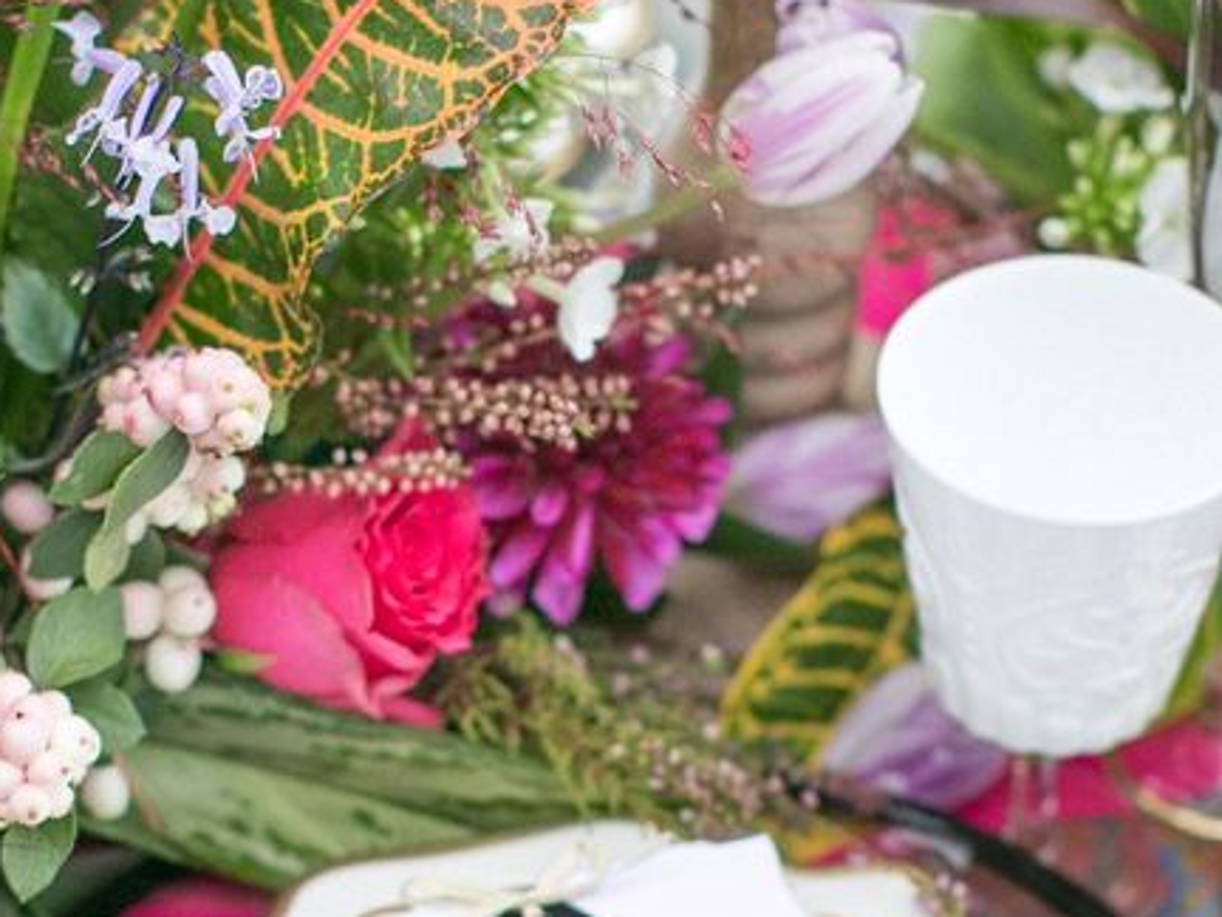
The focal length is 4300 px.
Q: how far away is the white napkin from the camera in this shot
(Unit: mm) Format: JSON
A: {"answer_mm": 914}
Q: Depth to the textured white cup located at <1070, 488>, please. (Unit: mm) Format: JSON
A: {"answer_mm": 963}
